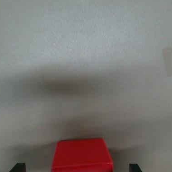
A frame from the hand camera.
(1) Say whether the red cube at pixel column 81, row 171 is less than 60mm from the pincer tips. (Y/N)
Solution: Y.
